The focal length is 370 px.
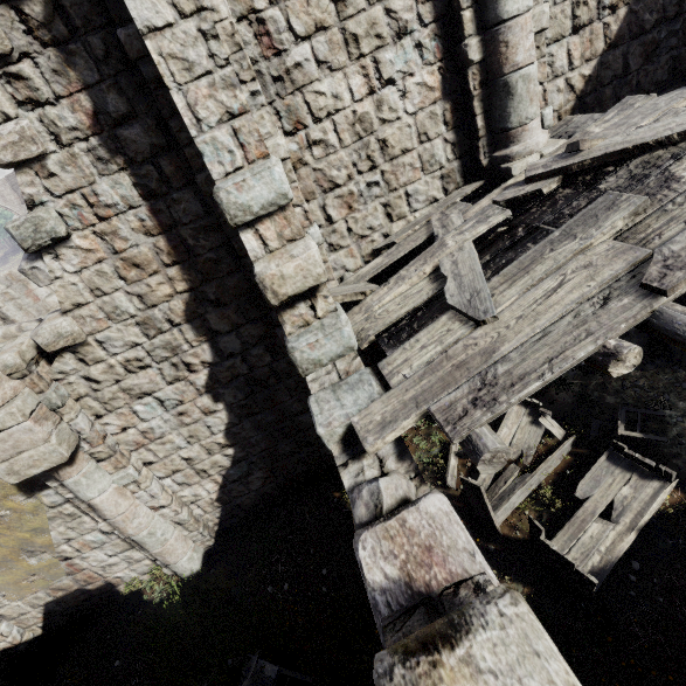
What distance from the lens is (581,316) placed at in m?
3.28

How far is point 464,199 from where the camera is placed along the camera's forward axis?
6224 mm

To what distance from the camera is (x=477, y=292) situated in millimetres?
4104

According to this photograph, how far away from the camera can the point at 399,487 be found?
3.33 metres

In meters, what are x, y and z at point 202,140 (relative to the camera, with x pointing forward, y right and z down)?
(4.28, -1.60, -2.31)

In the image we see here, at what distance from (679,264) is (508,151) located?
12.2ft

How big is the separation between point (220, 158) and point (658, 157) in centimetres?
512

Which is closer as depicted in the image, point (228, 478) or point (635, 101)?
point (635, 101)

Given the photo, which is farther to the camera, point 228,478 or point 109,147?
point 228,478

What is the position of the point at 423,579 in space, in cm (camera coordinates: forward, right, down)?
(250, 54, 158)

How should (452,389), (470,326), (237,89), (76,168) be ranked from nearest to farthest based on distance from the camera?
(452,389) < (470,326) < (237,89) < (76,168)

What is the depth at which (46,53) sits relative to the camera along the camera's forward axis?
178 inches

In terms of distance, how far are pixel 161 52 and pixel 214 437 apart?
6.28 m

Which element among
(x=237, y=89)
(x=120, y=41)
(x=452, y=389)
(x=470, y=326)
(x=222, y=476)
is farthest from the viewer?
(x=222, y=476)

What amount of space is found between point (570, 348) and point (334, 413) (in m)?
2.33

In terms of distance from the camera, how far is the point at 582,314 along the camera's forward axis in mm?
3277

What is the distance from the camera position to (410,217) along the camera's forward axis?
657 cm

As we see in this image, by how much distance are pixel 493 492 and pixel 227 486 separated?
18.2 ft

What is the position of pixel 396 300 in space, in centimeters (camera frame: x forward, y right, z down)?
(504, 73, -57)

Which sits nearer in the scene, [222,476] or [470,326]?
[470,326]

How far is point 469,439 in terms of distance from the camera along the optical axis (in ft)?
10.0

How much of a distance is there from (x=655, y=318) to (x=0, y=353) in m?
8.32

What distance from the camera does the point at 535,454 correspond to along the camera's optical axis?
7010mm
